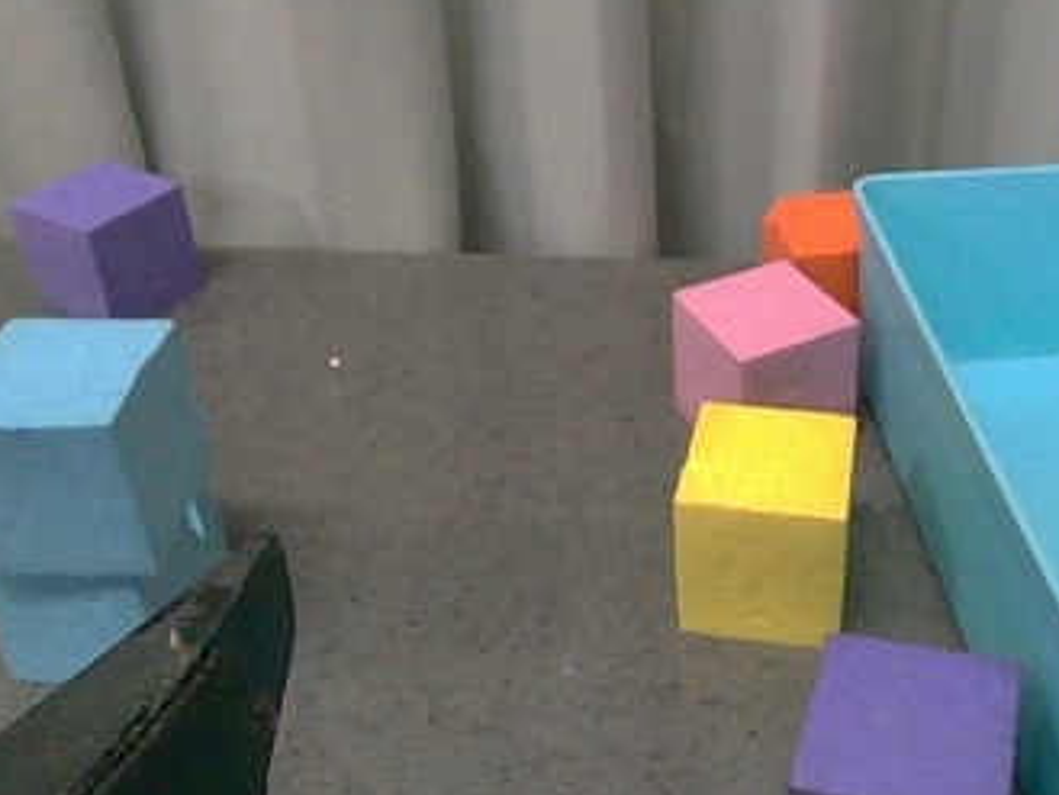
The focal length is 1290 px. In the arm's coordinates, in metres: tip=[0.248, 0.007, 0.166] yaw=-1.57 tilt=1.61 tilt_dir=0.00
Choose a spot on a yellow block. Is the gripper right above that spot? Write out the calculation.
Yellow block: pixel (761, 510)
Where the gripper would land: below the image
Error right in the image ≈ 0.010 m
Error up in the image ≈ 0.264 m
Image right, in the arm's axes = (cos(yaw), sin(yaw)) = (cos(-1.57), sin(-1.57)) = (0.001, -1.000)
Image up, in the arm's axes = (-sin(yaw), cos(yaw)) = (1.000, 0.001)
Move = error right × image right + error up × image up = 0.010 × (0.001, -1.000) + 0.264 × (1.000, 0.001) = (0.264, -0.010) m
Goal = tip + move = (0.248, 0.007) + (0.264, -0.010) = (0.512, -0.003) m
Length of the move = √(0.264² + (-0.010)²) = 0.264 m
Lined up (within 0.02 m)? 0.264 ≥ 0.02, so no
